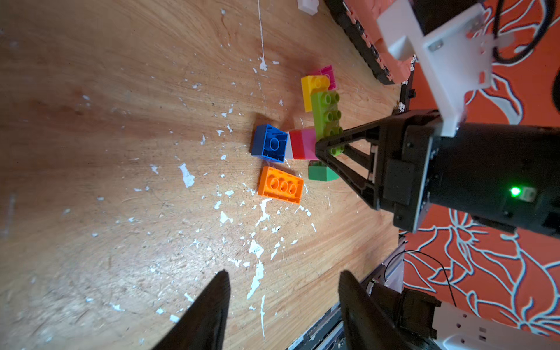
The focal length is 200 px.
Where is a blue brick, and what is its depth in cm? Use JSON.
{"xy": [271, 139], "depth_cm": 20.5}
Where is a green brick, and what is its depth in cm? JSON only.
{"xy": [327, 114], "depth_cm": 19.4}
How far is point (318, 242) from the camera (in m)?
0.311
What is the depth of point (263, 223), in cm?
23.2
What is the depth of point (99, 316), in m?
0.135
